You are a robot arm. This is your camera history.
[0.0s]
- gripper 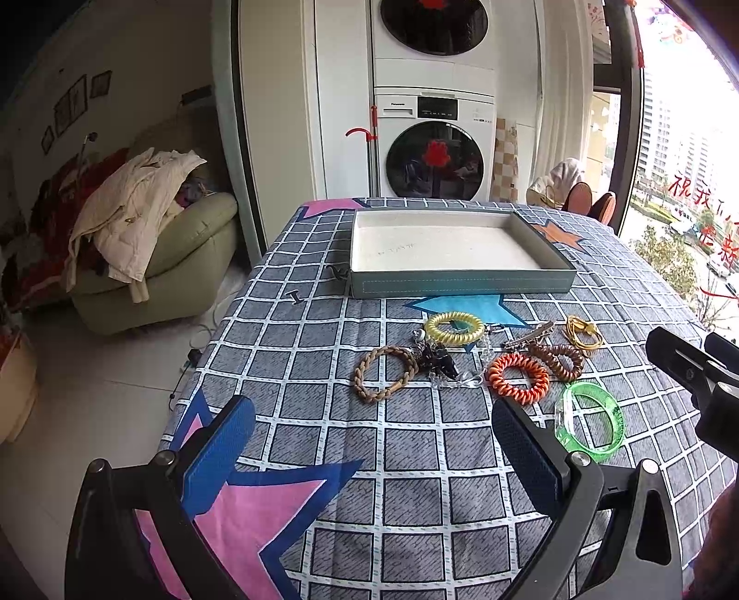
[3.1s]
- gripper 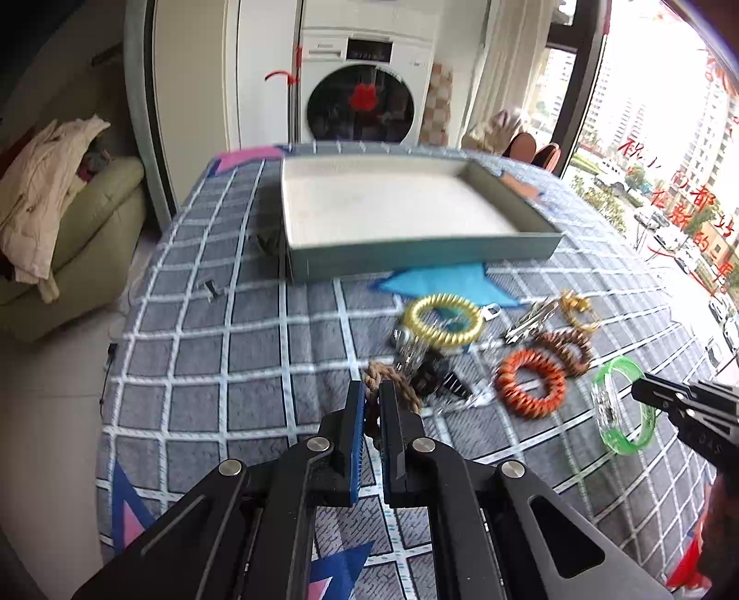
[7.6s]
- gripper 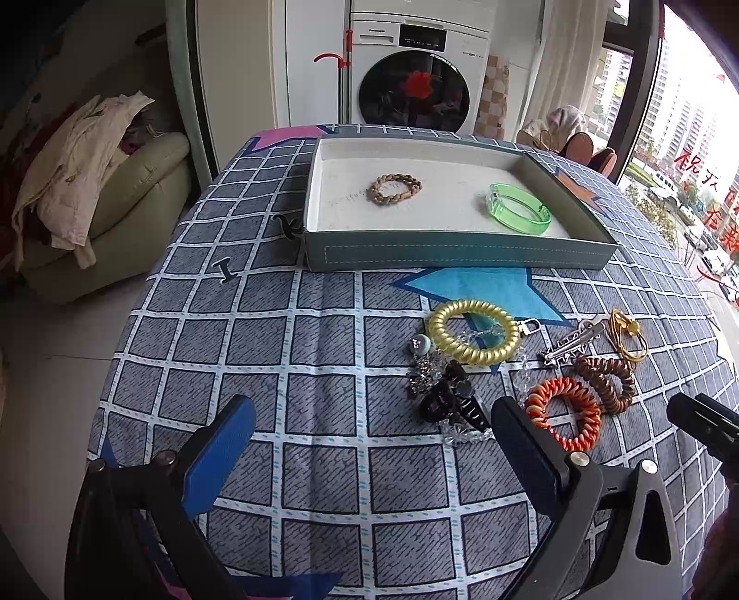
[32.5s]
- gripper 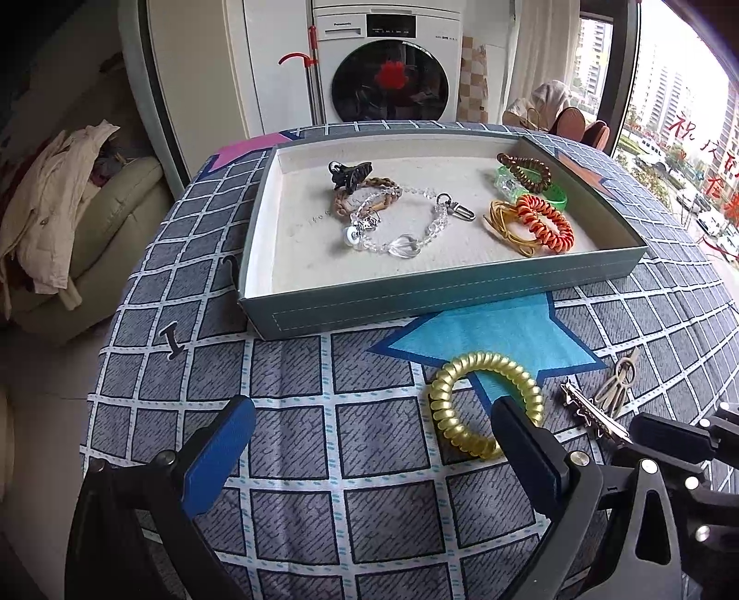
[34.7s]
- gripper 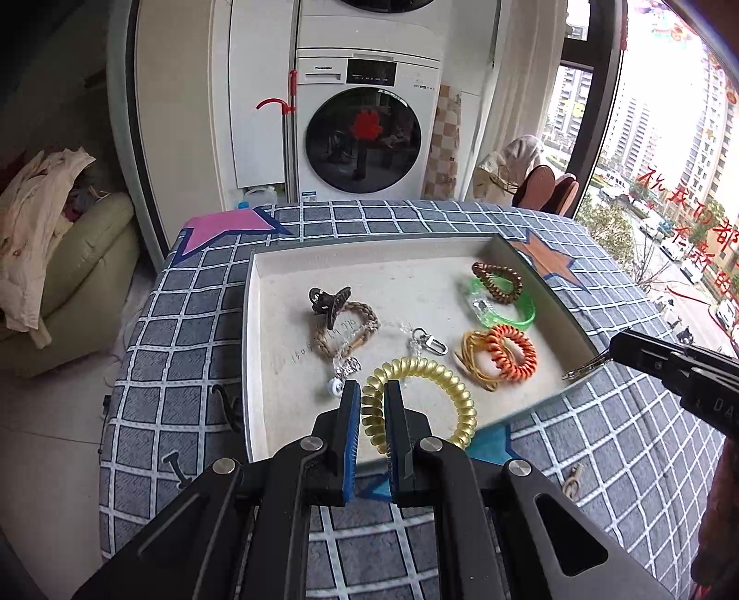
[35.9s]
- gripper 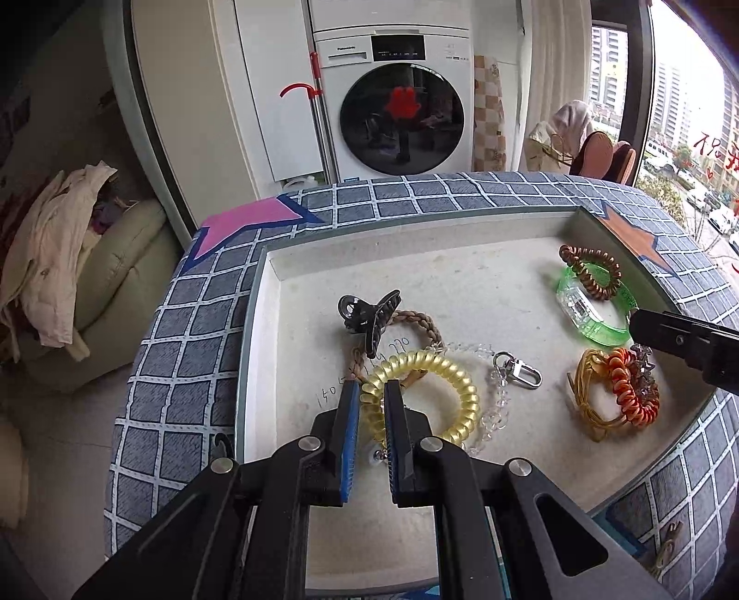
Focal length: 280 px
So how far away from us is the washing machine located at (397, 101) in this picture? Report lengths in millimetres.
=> 839
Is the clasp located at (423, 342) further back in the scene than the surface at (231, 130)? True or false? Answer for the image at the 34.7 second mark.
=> False.
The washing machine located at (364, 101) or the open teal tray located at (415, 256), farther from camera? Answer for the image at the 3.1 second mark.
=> washing machine
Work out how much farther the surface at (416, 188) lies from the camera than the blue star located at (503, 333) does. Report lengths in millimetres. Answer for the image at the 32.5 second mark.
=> 83
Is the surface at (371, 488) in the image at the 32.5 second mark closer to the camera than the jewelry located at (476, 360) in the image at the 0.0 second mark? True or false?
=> True.
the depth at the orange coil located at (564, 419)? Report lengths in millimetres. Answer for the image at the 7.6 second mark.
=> 135
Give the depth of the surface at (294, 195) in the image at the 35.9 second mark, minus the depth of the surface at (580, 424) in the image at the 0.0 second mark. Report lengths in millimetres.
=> 142
